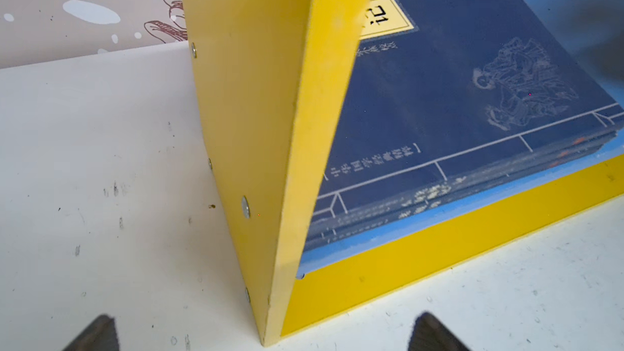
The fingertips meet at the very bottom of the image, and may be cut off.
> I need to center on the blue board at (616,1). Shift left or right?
right
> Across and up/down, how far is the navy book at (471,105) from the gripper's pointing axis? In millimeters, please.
right: 108 mm / up: 22 mm
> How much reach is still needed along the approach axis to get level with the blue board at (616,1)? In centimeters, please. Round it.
25 cm
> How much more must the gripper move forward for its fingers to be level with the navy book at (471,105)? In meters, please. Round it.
0.10 m
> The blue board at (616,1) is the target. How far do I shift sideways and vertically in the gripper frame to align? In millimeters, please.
right: 317 mm / up: 51 mm
